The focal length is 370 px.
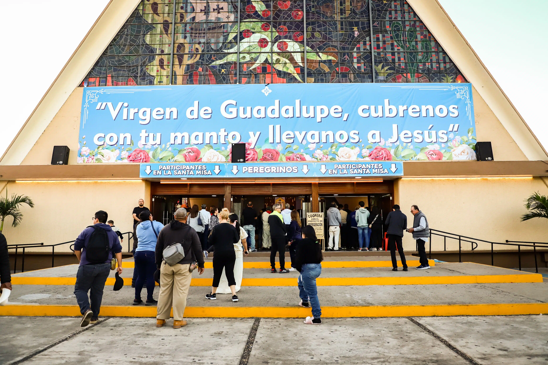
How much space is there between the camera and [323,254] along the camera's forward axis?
47.7ft

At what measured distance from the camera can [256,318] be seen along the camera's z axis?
21.4 feet

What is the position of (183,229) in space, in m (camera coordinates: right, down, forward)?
(-1.51, 0.79, 6.18)

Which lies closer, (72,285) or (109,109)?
(72,285)

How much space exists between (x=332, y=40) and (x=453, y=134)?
20.9 feet

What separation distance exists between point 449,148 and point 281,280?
31.5 feet

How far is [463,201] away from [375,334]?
427 inches

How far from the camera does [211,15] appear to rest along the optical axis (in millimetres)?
16062

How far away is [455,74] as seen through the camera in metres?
15.5

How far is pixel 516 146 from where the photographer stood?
48.6 feet

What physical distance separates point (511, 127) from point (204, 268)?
13233mm

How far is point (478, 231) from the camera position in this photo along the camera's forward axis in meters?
14.2

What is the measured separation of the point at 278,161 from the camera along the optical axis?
1448 cm

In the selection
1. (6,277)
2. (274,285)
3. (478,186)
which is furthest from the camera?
(478,186)

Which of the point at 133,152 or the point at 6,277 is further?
the point at 133,152

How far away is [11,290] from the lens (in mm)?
6340

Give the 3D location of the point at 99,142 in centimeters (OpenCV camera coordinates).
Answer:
(-711, -164, 1504)

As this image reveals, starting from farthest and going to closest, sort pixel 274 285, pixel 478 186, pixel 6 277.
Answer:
1. pixel 478 186
2. pixel 274 285
3. pixel 6 277

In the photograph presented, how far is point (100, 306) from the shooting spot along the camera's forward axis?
629 centimetres

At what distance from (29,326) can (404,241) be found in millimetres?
12417

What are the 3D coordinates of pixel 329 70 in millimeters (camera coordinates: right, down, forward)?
(2351, -4716, 15547)

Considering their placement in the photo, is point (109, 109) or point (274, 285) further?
point (109, 109)

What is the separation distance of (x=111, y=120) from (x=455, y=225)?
14.4m
